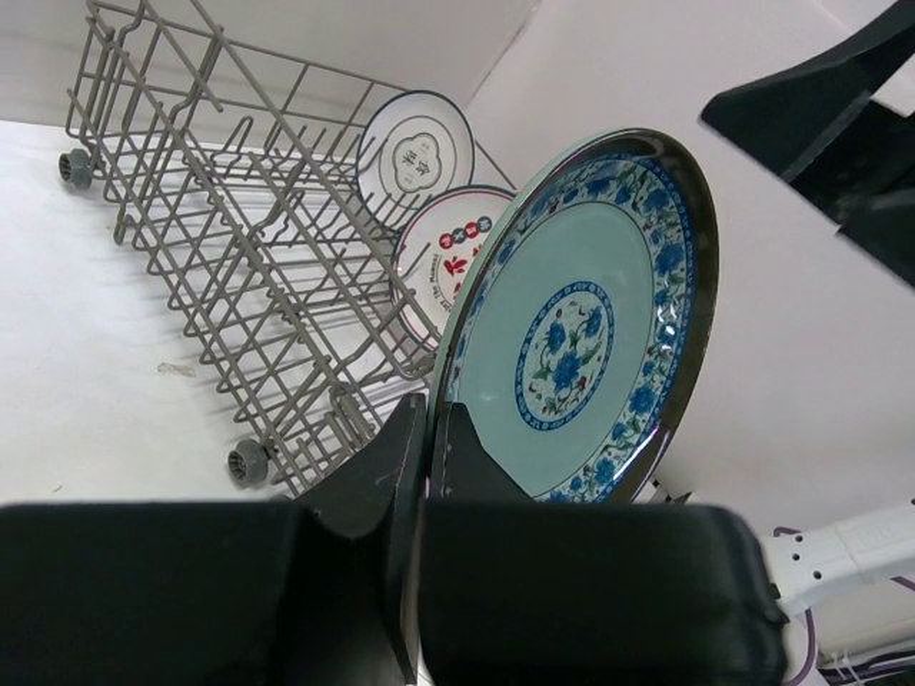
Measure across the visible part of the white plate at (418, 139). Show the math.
True size: about 17.0 cm
Edge pixels: (358, 188), (463, 118)
Size in pixels = sqrt((463 - 358)^2 + (188 - 118)^2) = 126 px
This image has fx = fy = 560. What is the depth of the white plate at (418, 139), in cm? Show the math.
Distance = focal length * true size / size in pixels = 560 * 17.0 / 126 = 75.6 cm
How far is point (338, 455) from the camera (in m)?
0.491
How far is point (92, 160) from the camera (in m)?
0.511
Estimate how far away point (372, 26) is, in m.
0.690
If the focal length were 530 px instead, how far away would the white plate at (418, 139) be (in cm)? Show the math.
Distance = focal length * true size / size in pixels = 530 * 17.0 / 126 = 71.5 cm
